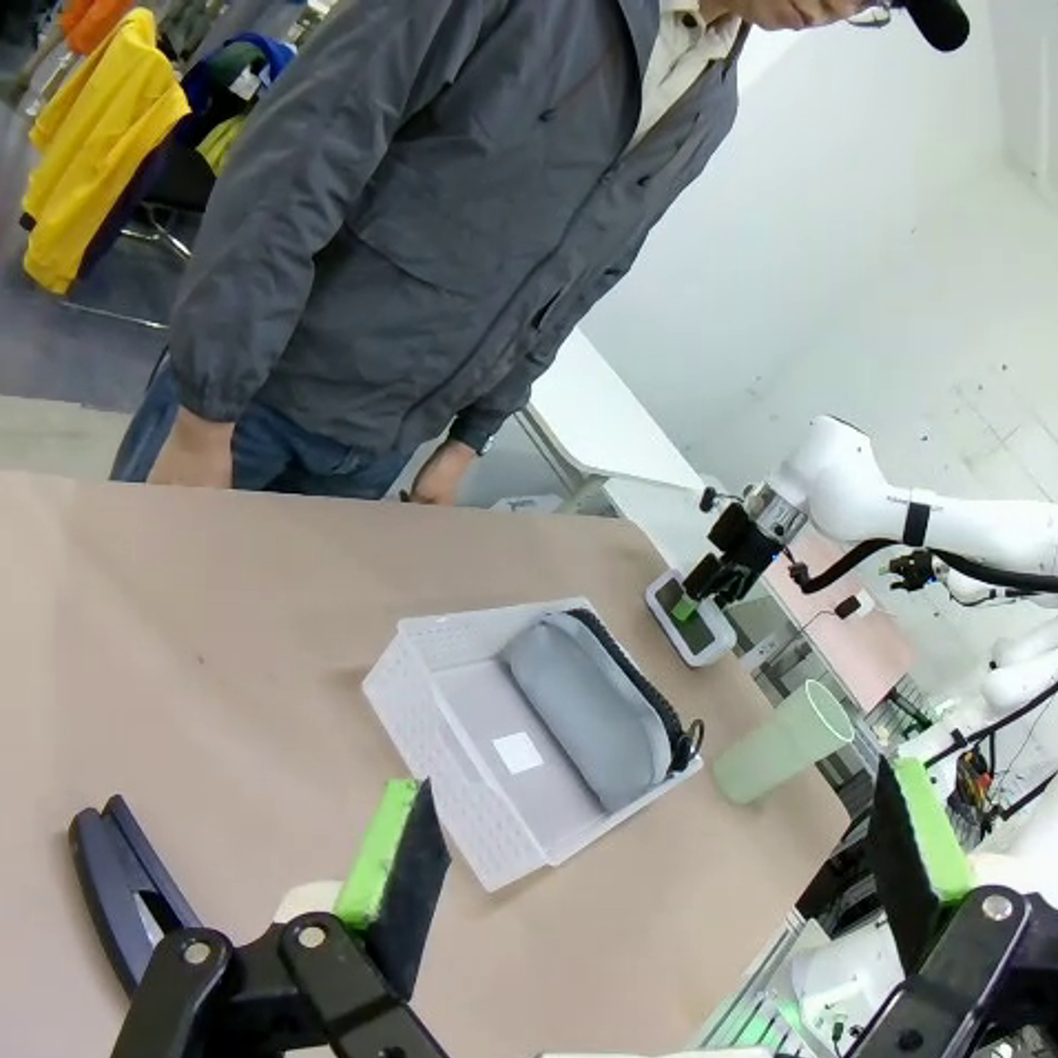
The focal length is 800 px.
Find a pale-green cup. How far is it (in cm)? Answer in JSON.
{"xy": [782, 742], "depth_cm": 89.9}
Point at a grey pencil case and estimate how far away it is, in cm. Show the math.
Position in the image: (587, 709)
Edge pixels: (545, 616), (662, 782)
Size in pixels = sqrt((662 - 545)^2 + (782 - 616)^2) = 203 px
Actual size ≈ 18.9 cm
Distance from the camera = focal length * actual size / size in pixels = 800 * 18.9 / 203 = 74.5 cm
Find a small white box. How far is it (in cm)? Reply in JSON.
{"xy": [687, 618], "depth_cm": 108.7}
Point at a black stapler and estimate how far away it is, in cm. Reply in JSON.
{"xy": [120, 886], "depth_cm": 33.9}
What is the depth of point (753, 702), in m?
1.206
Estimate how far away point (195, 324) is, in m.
0.559
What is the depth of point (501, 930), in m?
0.550
